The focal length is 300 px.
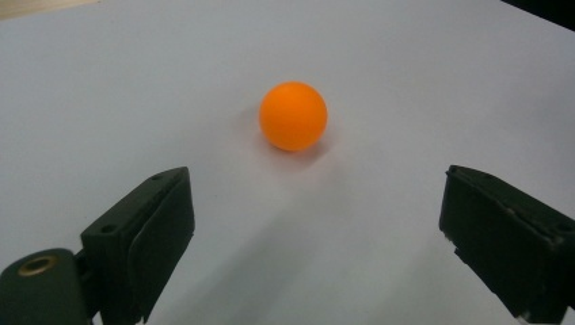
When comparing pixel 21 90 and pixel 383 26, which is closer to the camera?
pixel 21 90

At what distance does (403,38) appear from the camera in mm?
282

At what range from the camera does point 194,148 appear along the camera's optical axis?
17.6 cm

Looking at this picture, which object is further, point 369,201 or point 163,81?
point 163,81

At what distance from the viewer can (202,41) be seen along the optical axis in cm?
24.1

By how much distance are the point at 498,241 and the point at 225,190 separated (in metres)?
0.127

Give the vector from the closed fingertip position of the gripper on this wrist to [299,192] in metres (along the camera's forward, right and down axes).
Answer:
(0.052, -0.003, 0.010)

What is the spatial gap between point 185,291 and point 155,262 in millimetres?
68

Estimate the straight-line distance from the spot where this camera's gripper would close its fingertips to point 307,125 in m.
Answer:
0.053

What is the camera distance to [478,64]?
27.1 centimetres

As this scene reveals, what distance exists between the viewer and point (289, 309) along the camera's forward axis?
13.0cm

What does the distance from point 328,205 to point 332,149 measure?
0.041 metres

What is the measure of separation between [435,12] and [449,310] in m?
0.313

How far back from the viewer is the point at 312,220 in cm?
15.7

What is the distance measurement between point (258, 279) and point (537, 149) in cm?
21.8

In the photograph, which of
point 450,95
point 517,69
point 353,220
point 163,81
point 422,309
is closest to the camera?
point 422,309

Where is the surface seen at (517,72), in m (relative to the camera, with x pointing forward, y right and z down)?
(0.270, 0.213, -0.084)

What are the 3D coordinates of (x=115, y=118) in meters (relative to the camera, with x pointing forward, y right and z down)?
(0.182, -0.107, -0.028)

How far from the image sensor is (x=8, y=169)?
6.03 inches

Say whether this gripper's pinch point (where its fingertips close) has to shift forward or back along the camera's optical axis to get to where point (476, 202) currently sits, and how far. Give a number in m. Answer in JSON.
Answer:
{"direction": "back", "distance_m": 0.046}

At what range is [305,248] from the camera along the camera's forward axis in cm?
14.7

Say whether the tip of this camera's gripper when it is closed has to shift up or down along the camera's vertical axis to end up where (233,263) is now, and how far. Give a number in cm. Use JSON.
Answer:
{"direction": "down", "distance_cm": 4.0}

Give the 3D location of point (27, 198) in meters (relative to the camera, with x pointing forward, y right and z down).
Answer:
(0.146, -0.130, 0.018)

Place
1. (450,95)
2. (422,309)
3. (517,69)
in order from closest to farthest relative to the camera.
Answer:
(422,309)
(450,95)
(517,69)

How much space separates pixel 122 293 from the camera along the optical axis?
0.204 ft

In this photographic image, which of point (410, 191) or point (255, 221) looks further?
point (410, 191)

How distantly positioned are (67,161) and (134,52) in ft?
0.344
